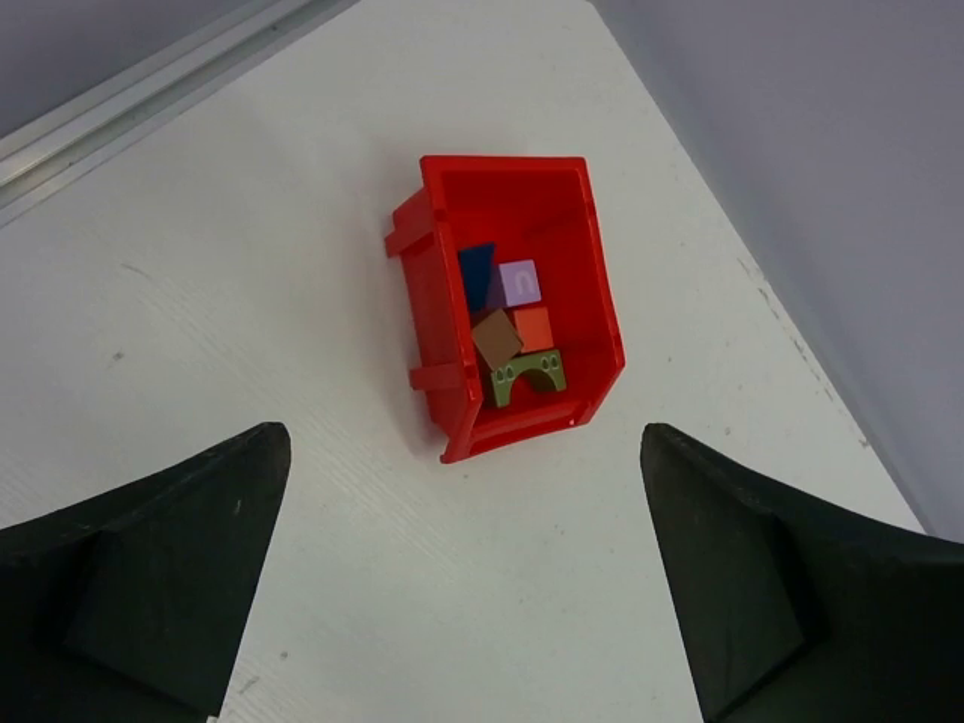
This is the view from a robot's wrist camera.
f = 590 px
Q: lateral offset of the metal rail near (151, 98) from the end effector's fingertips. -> 0.182 m to the left
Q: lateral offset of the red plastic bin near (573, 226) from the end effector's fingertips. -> 0.067 m to the right
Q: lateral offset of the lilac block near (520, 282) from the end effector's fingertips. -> 0.030 m to the right
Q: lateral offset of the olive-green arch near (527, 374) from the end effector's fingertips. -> 0.035 m to the right
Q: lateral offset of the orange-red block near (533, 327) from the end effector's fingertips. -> 0.039 m to the right
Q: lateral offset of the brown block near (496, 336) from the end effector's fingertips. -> 0.012 m to the right
